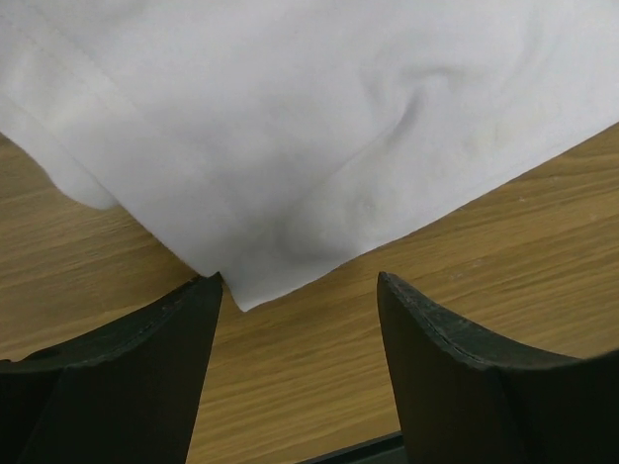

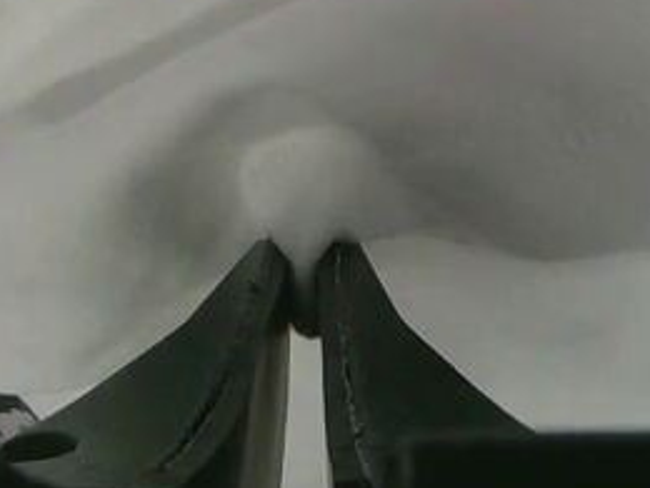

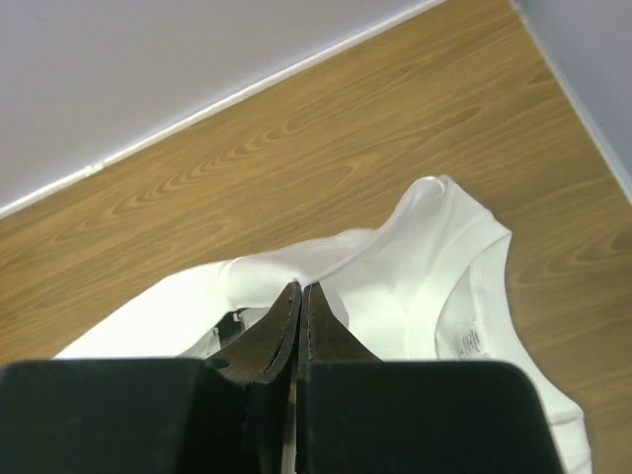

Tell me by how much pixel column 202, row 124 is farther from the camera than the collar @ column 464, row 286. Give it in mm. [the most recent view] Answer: 127 mm.
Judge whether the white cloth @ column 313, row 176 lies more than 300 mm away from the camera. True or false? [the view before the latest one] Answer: False.
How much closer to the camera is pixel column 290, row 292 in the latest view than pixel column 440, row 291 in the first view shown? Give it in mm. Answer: 58 mm.
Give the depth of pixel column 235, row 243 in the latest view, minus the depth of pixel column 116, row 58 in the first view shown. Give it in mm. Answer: 311 mm.
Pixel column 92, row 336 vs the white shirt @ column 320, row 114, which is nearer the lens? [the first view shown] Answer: Pixel column 92, row 336.
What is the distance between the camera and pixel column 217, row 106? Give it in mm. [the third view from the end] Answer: 117 mm.
